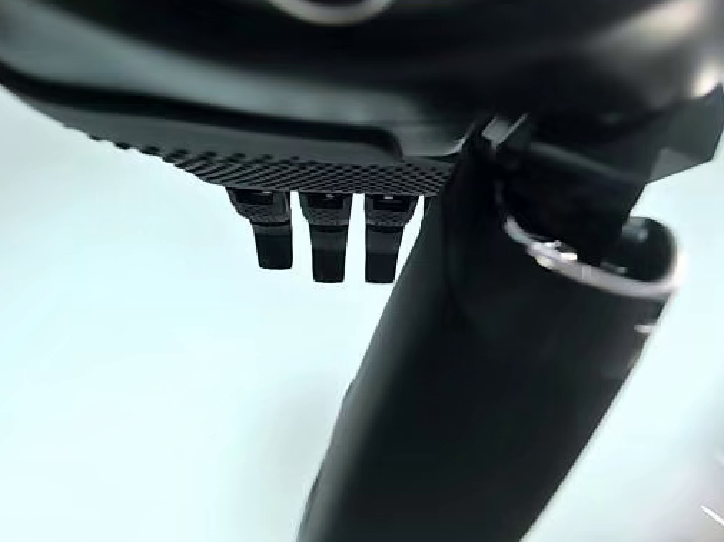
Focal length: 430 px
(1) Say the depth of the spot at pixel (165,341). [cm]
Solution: 55.3cm
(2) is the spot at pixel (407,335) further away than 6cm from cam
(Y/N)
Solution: Y
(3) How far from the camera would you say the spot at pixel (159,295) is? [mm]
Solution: 591mm
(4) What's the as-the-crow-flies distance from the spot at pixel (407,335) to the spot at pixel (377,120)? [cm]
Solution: 3.8cm
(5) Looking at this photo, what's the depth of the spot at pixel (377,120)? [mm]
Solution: 70mm
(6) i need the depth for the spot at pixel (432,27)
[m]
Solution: 0.063m
